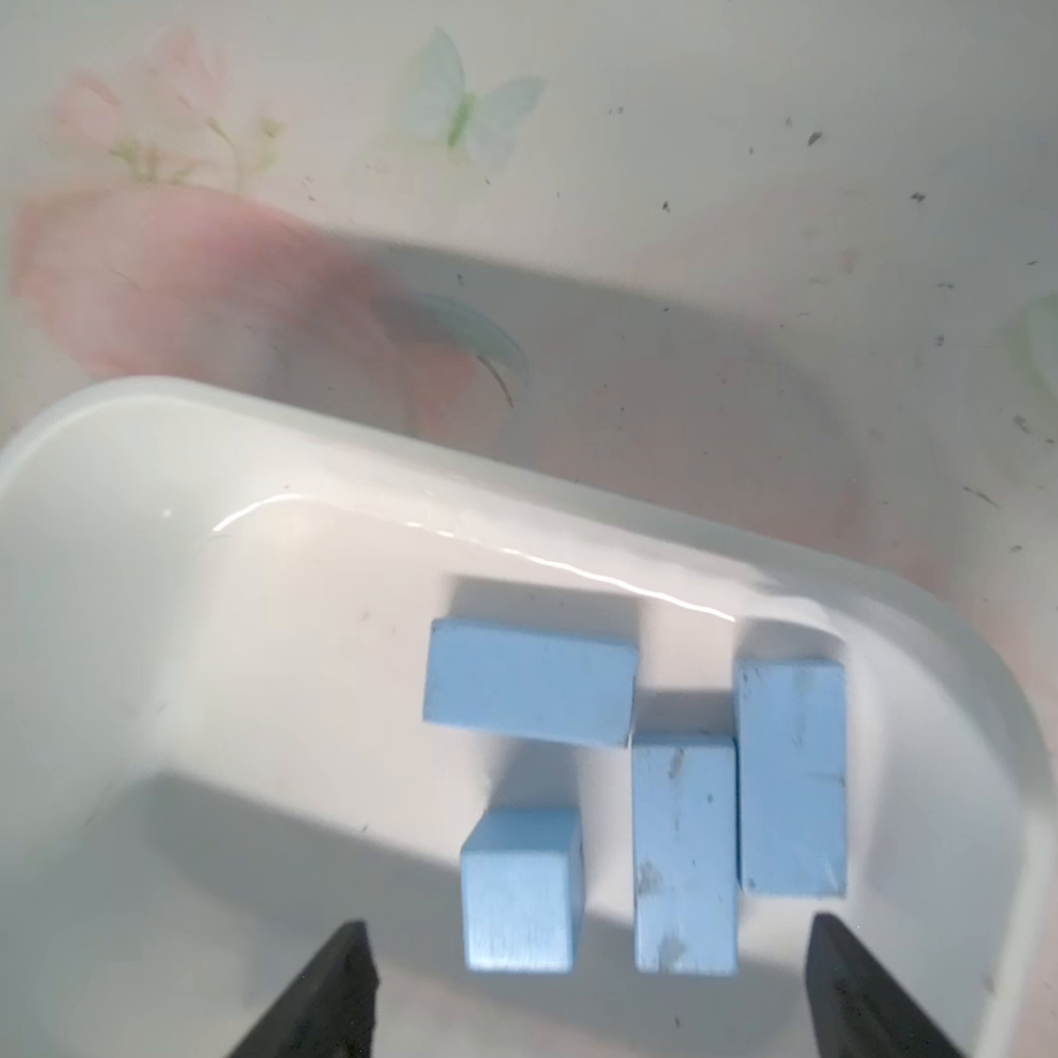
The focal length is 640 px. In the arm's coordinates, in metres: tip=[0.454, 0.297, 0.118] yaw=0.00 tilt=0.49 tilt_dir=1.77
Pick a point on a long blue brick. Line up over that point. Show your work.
Long blue brick: pixel (788, 692)
Going straight down, the gripper lands at: (612, 766)
Offset right in the image ~ 0.049 m
Offset up in the image ~ 0.025 m
Image right, in the arm's axes = (cos(yaw), sin(yaw)) = (cos(0.00), sin(0.00)) = (1.000, 0.000)
Image up, in the arm's axes = (-sin(yaw), cos(yaw)) = (0.000, 1.000)
Move = offset right * image right + offset up * image up = 0.049 * (1.000, 0.000) + 0.025 * (0.000, 1.000) = (0.049, 0.025) m
Target = tip + move = (0.454, 0.297) + (0.049, 0.025) = (0.503, 0.322) m
Length of the move = sqrt(0.049**2 + 0.025**2) = 0.055 m
Lined up before moving (within 0.02 m)? 0.055 >= 0.02, so no
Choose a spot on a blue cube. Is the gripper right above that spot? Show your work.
Blue cube: pixel (524, 850)
Going straight down, the gripper lands at: (612, 766)
Offset right in the image ~ -0.021 m
Offset up in the image ~ -0.014 m
Image right, in the arm's axes = (cos(yaw), sin(yaw)) = (cos(0.00), sin(0.00)) = (1.000, 0.000)
Image up, in the arm's axes = (-sin(yaw), cos(yaw)) = (0.000, 1.000)
Move = offset right * image right + offset up * image up = -0.021 * (1.000, 0.000) + (-0.014) * (0.000, 1.000) = (-0.021, -0.014) m
Target = tip + move = (0.454, 0.297) + (-0.021, -0.014) = (0.433, 0.283) m
Length of the move = sqrt((-0.021)**2 + (-0.014)**2) = 0.025 m
Lined up (within 0.02 m)? 0.025 >= 0.02, so no
